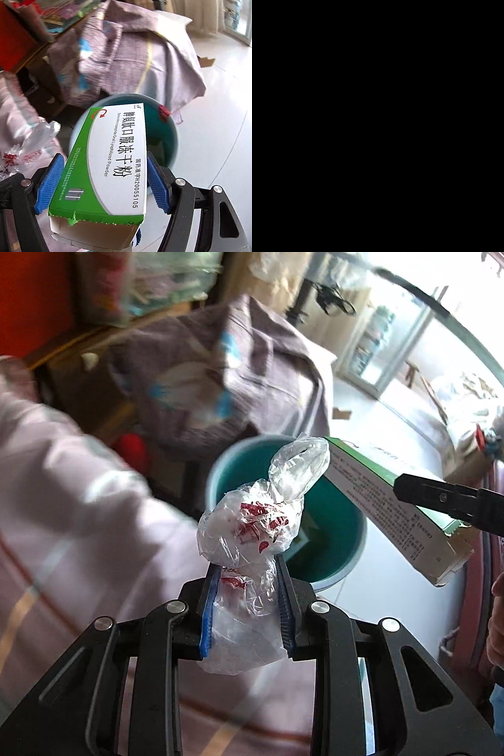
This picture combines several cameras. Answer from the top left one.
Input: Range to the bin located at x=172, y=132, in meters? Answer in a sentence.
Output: The range from the camera to the bin located at x=172, y=132 is 0.263 m.
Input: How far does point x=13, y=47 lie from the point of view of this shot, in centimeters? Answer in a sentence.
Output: In this image, the depth of point x=13, y=47 is roughly 39.6 cm.
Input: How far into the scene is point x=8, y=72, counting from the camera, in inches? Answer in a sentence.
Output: Along the camera's viewing axis, point x=8, y=72 is 14.5 in out.
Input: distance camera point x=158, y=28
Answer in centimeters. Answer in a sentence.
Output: The distance from the camera to point x=158, y=28 is 31.1 cm.
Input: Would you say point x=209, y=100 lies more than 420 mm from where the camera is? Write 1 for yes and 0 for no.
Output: 1
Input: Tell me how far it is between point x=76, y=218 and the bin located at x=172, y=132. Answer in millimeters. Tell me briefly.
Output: Straight-line distance, point x=76, y=218 to the bin located at x=172, y=132: 232 mm.
